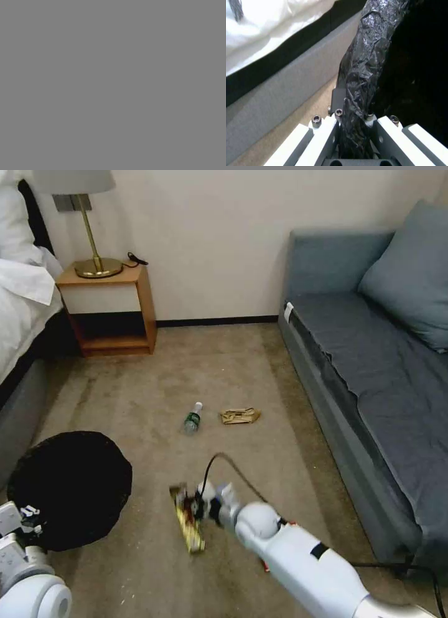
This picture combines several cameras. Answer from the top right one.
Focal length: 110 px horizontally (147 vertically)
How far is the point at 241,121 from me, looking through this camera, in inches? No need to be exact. 14
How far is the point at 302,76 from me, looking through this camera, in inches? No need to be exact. 19
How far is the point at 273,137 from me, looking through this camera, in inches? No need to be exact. 18
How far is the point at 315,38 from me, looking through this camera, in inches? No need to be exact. 19
